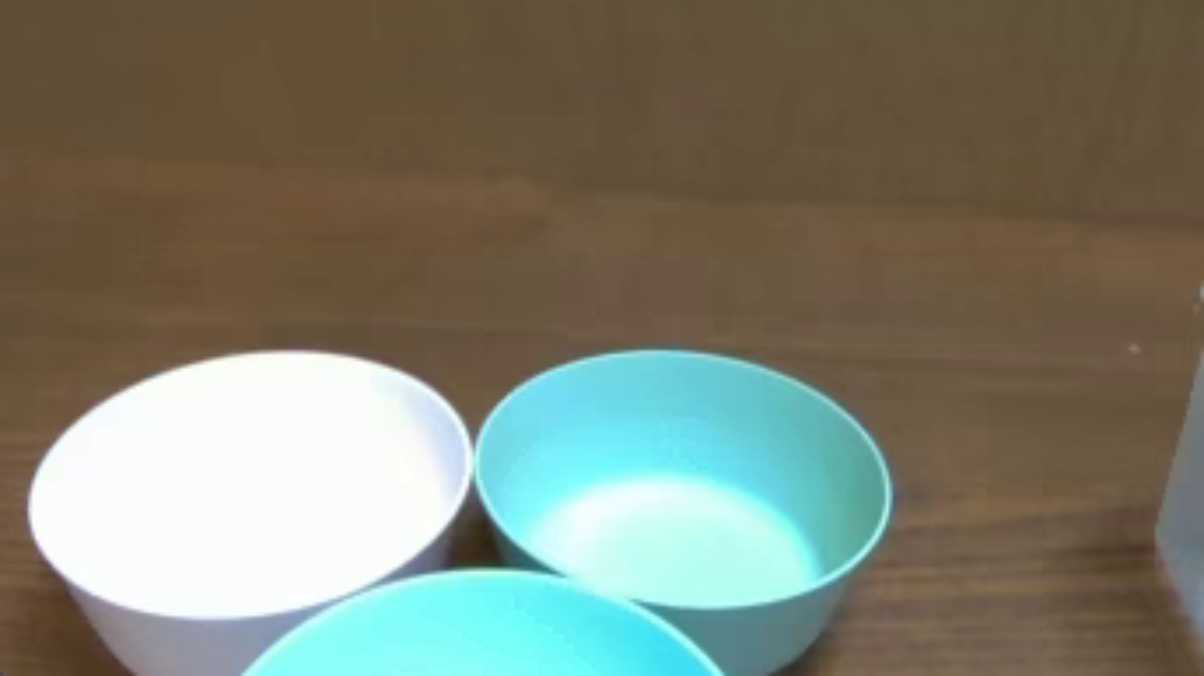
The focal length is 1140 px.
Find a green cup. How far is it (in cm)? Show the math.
Pixel: (684, 481)
Opposite edges: (512, 395), (849, 575)
Apparent span = sqrt((849 - 512)^2 + (575 - 395)^2) = 382 px
Actual span: about 11.7 cm
Distance from the camera = focal length * actual span / apparent span = 1140 * 11.7 / 382 = 34.9 cm
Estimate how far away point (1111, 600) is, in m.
0.356
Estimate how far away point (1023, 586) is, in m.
0.361
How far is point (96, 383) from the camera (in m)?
0.437
